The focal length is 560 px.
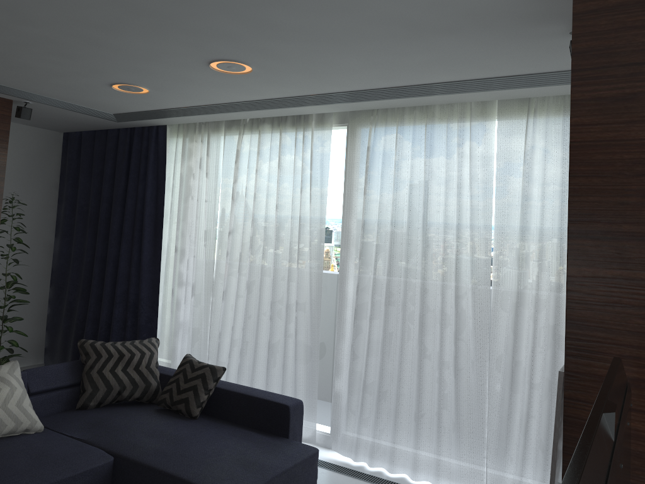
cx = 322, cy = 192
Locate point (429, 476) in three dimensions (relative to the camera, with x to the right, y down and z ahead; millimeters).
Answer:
(712, 1891, 3708)

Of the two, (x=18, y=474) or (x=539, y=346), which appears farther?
(x=539, y=346)

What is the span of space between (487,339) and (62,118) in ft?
13.6

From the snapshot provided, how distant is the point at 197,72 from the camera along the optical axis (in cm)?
341

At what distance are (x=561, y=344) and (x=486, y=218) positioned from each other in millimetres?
880

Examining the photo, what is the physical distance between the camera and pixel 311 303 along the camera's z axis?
14.2 ft

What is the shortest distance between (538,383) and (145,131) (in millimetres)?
4023

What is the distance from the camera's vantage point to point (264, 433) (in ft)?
11.8

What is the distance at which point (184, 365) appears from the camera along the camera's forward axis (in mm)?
4025

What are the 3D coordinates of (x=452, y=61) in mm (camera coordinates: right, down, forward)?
(683, -687, 2923)

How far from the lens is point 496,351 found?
3.55 metres

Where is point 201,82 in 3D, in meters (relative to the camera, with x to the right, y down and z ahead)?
(-0.79, -0.72, 3.64)

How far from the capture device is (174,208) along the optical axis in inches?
205

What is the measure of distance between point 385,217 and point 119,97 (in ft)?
7.16

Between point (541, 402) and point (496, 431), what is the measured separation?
34 centimetres

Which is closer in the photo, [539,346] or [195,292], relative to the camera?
[539,346]

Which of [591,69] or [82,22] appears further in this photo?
[82,22]

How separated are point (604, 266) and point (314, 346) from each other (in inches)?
112

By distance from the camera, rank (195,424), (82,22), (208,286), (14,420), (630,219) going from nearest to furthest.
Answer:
(630,219) → (82,22) → (14,420) → (195,424) → (208,286)

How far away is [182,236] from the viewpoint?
201 inches

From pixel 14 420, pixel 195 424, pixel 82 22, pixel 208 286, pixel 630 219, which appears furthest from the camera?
pixel 208 286

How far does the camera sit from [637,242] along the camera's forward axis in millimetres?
1743

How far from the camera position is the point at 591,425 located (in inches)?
39.0
